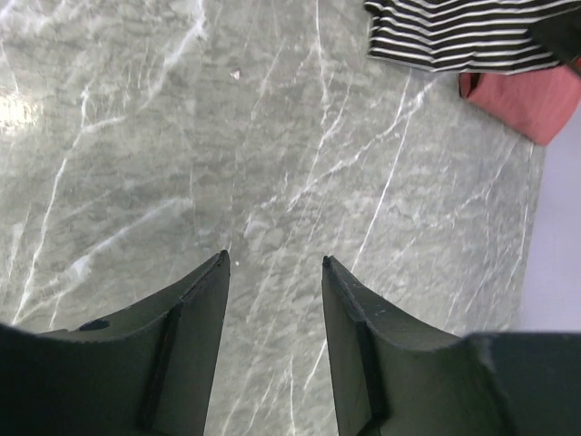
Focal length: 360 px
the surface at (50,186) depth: 229 mm
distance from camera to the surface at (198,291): 100 mm
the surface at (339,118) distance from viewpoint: 352 mm
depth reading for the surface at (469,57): 356 mm
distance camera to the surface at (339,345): 98 mm
